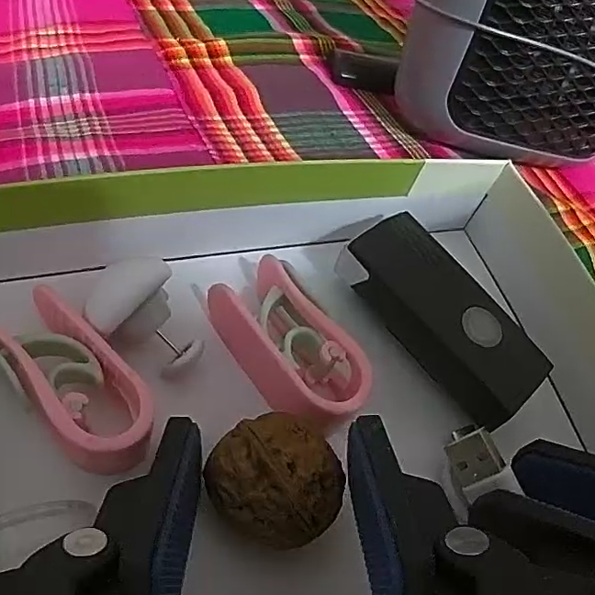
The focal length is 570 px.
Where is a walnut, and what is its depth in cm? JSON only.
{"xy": [275, 476], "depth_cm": 10.8}
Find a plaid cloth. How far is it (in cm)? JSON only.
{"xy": [122, 45], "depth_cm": 23.0}
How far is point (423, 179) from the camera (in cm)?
16.8
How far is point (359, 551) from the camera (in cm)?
12.5
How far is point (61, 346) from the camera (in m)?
0.121
